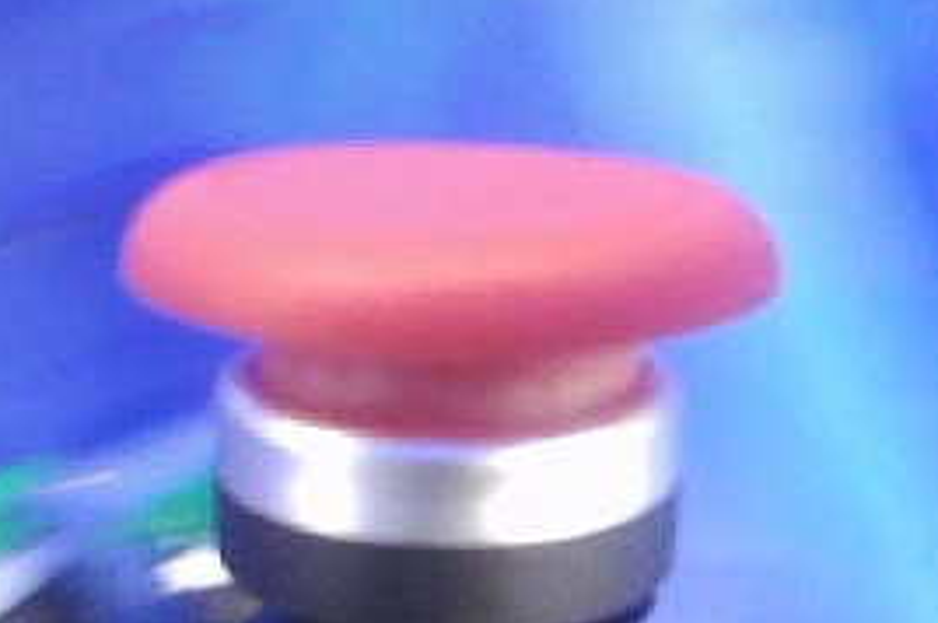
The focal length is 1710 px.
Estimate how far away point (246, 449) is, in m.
0.102
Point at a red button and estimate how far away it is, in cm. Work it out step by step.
Pixel: (418, 288)
Endpoints: (131, 287), (775, 287)
Apparent size = 775 − 131 = 644 px
Physical size ≈ 3.8 cm
Depth = focal length × physical size ÷ apparent size = 1710 × 3.8 ÷ 644 = 10.1 cm
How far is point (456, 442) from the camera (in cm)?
9.8
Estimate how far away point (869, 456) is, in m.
0.182
